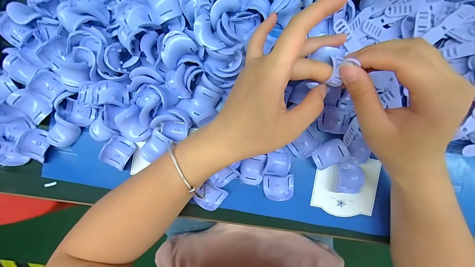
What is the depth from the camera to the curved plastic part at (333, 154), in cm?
25.5
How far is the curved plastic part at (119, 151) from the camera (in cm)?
26.0
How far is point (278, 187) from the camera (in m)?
0.255
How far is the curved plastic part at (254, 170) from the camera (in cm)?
25.8
